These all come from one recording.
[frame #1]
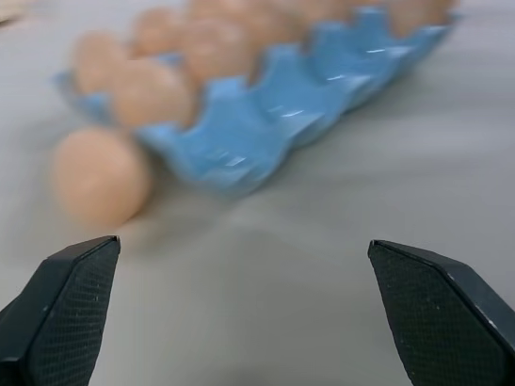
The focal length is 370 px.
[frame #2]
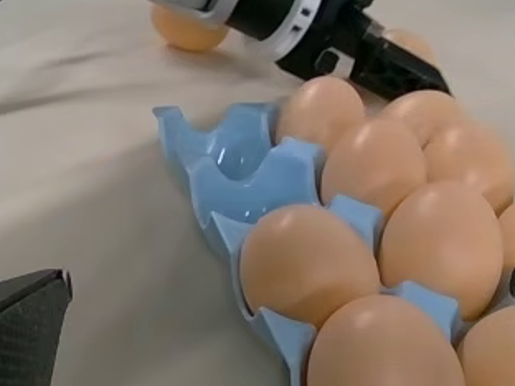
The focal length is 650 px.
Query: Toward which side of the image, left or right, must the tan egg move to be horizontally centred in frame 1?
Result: right
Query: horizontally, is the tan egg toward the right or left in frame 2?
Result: right
